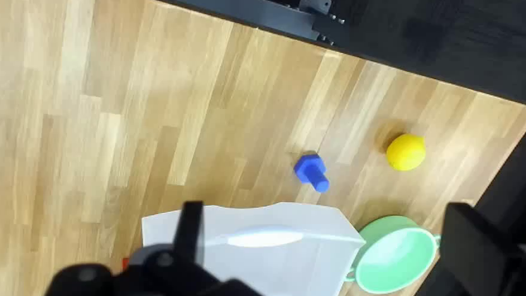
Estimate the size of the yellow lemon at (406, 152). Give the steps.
Physical size: about 5.7 cm
Opposite edges: (406, 133), (406, 170)
Apparent size = 170 - 133 = 37 px
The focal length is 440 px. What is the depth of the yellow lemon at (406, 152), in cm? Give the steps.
Distance = focal length * physical size / apparent size = 440 * 5.7 / 37 = 67.8 cm
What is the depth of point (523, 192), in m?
2.083
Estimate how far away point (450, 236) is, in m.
0.154
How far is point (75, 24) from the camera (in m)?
0.500
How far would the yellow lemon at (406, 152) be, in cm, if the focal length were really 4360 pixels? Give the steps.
Distance = focal length * physical size / apparent size = 4360 * 5.7 / 37 = 671.7 cm
